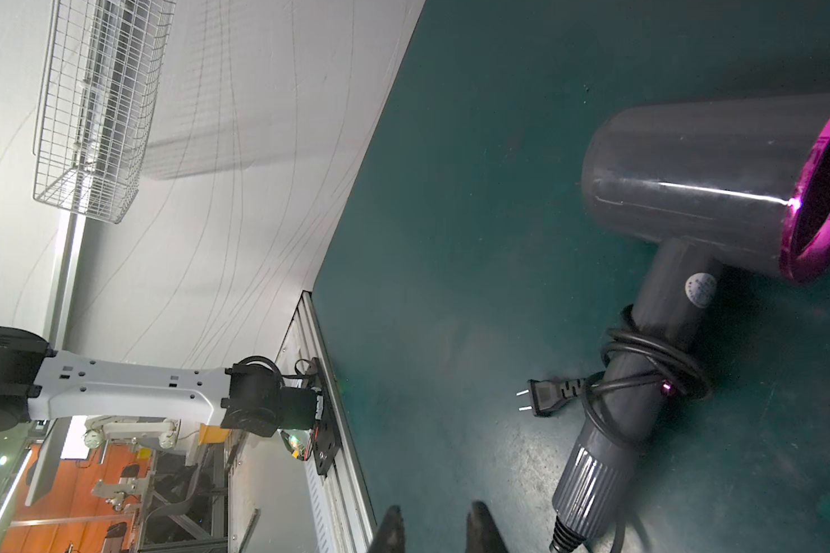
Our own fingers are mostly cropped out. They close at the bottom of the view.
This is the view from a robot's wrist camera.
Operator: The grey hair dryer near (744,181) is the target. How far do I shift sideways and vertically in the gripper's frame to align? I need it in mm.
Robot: Go 138 millimeters right and 61 millimeters up.
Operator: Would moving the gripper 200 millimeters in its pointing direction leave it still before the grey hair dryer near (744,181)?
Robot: No.
